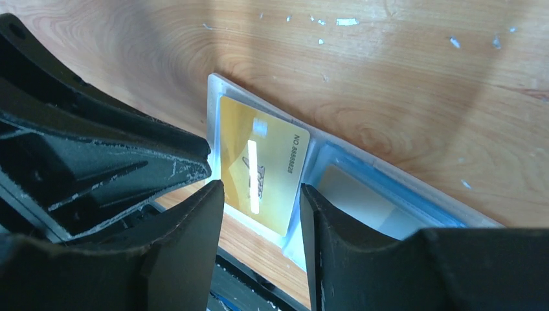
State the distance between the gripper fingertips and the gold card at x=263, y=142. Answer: 24 mm.
